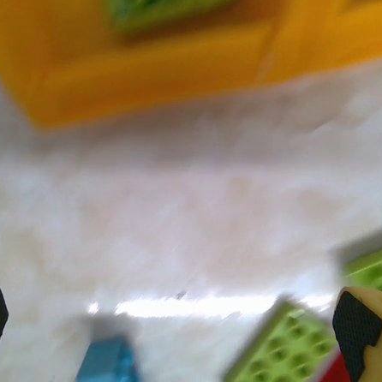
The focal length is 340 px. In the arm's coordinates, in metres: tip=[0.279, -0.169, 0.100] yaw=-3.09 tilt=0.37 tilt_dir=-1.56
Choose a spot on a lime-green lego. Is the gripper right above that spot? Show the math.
Lime-green lego: pixel (288, 348)
Where the gripper would land: (165, 228)
Error right in the image ≈ 0.067 m
Error up in the image ≈ -0.063 m
Image right, in the arm's axes = (cos(yaw), sin(yaw)) = (cos(-3.09), sin(-3.09)) = (-0.999, -0.052)
Image up, in the arm's axes = (-sin(yaw), cos(yaw)) = (0.052, -0.999)
Move = error right × image right + error up × image up = 0.067 × (-0.999, -0.052) + (-0.063) × (0.052, -0.999) = (-0.070, 0.059) m
New position = tip + move = (0.279, -0.169) + (-0.070, 0.059) = (0.209, -0.110) m
Distance to move = √((-0.070)² + 0.059²) = 0.092 m
Lined up (within 0.02 m)? 0.092 ≥ 0.02, so no
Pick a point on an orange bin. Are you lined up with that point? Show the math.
Orange bin: pixel (154, 65)
Where the gripper would land: (165, 228)
Error right in the image ≈ -0.005 m
Error up in the image ≈ 0.076 m
Image right, in the arm's axes = (cos(yaw), sin(yaw)) = (cos(-3.09), sin(-3.09)) = (-0.999, -0.052)
Image up, in the arm's axes = (-sin(yaw), cos(yaw)) = (0.052, -0.999)
Move = error right × image right + error up × image up = -0.005 × (-0.999, -0.052) + 0.076 × (0.052, -0.999) = (0.009, -0.076) m
New position = tip + move = (0.279, -0.169) + (0.009, -0.076) = (0.288, -0.245) m
Distance to move = √(0.009² + (-0.076)²) = 0.077 m
Lined up (within 0.02 m)? 0.077 ≥ 0.02, so no
